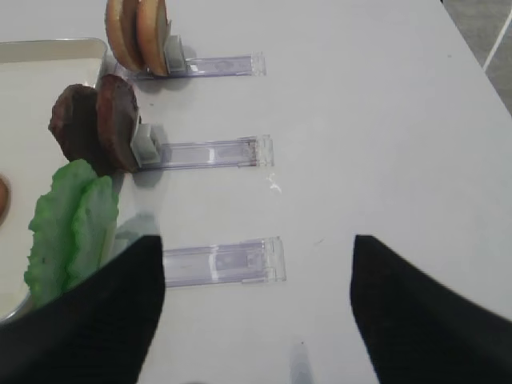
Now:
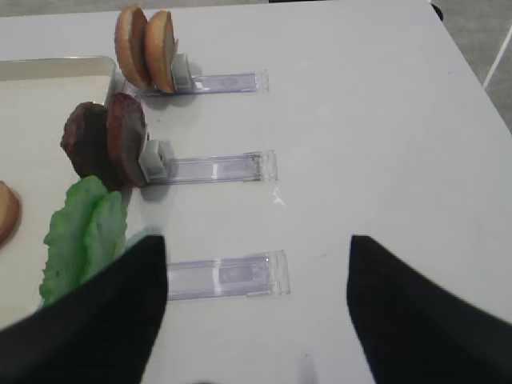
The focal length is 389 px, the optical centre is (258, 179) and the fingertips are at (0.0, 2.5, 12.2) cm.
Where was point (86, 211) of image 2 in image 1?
[74, 196]
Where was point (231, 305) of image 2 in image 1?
[226, 292]
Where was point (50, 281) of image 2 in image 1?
[36, 268]
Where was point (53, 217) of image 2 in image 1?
[38, 201]
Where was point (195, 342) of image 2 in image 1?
[191, 330]
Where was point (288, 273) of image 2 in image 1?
[284, 259]
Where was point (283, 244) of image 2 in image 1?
[279, 230]
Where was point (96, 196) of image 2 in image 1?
[85, 180]
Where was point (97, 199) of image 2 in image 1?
[86, 184]
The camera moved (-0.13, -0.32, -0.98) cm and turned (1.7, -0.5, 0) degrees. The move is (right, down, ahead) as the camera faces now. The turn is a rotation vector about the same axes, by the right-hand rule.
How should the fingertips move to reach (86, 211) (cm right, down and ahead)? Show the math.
Same point in image 1: (74, 196)
Lens distortion: small
With the camera's turn undone = (74, 196) rotated by (-1.7, 0.5, 0) degrees = (78, 207)
Disparity in x = 78 - 86 = -8 px, too small to triangulate
Depth by eye ≈ 27.1 cm
Right of the camera ≈ -11.8 cm
Down from the camera ≈ 2.2 cm
From the fingertips = (right, down, depth) - fingertips = (-11.8, 2.2, 27.1) - (0.0, 2.5, 12.2) = (-11.8, -0.3, 14.9) cm
Between the fingers? no
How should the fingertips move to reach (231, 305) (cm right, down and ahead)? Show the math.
Same point in image 1: (226, 292)
Lens distortion: small
With the camera's turn undone = (226, 292) rotated by (-1.7, 0.5, 0) degrees = (229, 305)
Disparity in x = 229 - 231 = -2 px, too small to triangulate
Depth by eye ≈ 33.6 cm
Right of the camera = (x - centre x) · depth / focal length = (231 - 258) · 33.6 / 389 = -2.3 cm
Down from the camera = (y - centre y) · depth / focal length = (305 - 179) · 33.6 / 389 = 10.9 cm
From the fingertips = (right, down, depth) - fingertips = (-2.3, 10.9, 33.6) - (0.0, 2.5, 12.2) = (-2.3, 8.4, 21.4) cm
Between the fingers? no
